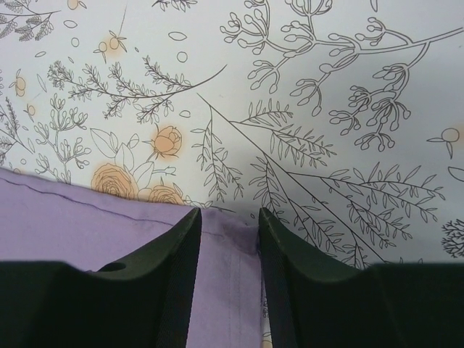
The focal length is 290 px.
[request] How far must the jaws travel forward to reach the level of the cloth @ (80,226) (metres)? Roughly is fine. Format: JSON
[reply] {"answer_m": 0.02}
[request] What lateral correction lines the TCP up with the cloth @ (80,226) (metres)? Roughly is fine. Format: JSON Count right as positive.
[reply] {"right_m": -0.11}
